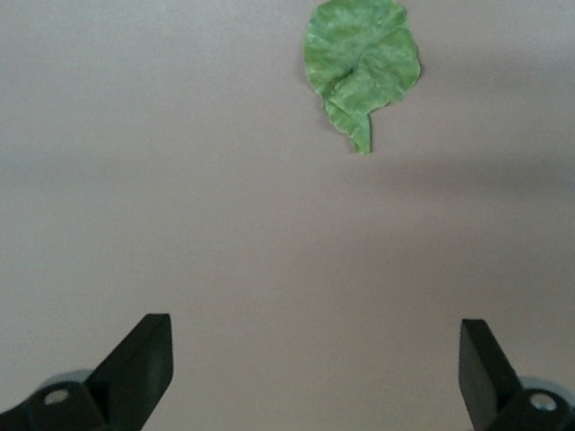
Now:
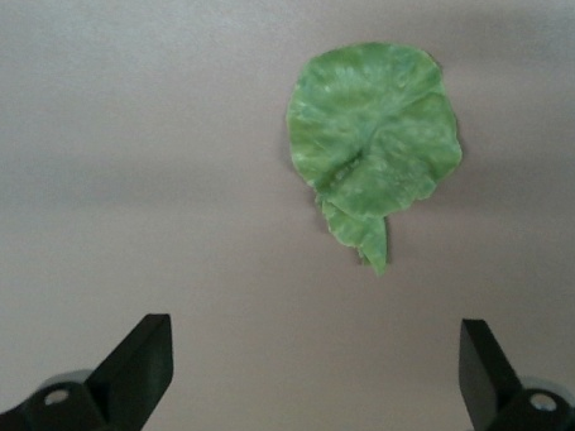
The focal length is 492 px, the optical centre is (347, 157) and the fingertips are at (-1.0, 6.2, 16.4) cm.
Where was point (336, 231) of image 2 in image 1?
[335, 123]
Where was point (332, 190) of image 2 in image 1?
[333, 95]
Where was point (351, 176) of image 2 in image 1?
[345, 85]
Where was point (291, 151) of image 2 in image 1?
[305, 67]
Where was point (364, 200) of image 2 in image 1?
[355, 100]
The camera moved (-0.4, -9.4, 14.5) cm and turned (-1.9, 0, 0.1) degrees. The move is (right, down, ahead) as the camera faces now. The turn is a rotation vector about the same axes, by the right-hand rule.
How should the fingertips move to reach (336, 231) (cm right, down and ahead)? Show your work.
Same point in image 1: (335, 123)
Lens distortion: small
Without the rotation = (335, 123) rotated by (1.9, 0, -0.1) degrees = (335, 107)
Parallax in y = 107 - 231 = -124 px
Pixels from centre = 107 - 157 = -50 px
Depth = (focal length * move down - pixels from centre * move ahead) / parallax = (492 * (-9.4) - (-50) * 14.5) / (-124) = (-4624.8 - (-725)) / (-124) = -3899.8 / (-124) = 31.5 cm
Right of the camera = (x - centre x) * depth / focal length = (336 - 347) * 31.5 / 492 = -0.7 cm
Down from the camera = (y - centre y) * depth / focal length = (231 - 157) * 31.5 / 492 = 4.7 cm
Offset = (right, down, depth) - fingertips = (-0.7, 4.7, 31.5) - (-1.0, 6.2, 16.4) = (0.3, -1.5, 15.1) cm
Would the fingertips close on that exact spot? no
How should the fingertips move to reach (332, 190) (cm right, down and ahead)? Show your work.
Same point in image 1: (333, 95)
Lens distortion: small
Without the rotation = (333, 95) rotated by (1.9, 0, -0.1) degrees = (333, 78)
Parallax in y = 78 - 190 = -112 px
Pixels from centre = 78 - 157 = -79 px
Depth = (focal length * move down - pixels from centre * move ahead) / parallax = (492 * (-9.4) - (-79) * 14.5) / (-112) = (-4624.8 - (-1145.5)) / (-112) = -3479.3 / (-112) = 31.1 cm
Right of the camera = (x - centre x) * depth / focal length = (332 - 347) * 31.1 / 492 = -0.9 cm
Down from the camera = (y - centre y) * depth / focal length = (190 - 157) * 31.1 / 492 = 2.1 cm
Offset = (right, down, depth) - fingertips = (-0.9, 2.1, 31.1) - (-1.0, 6.2, 16.4) = (0.1, -4.1, 14.7) cm
Would the fingertips close on that exact spot? no
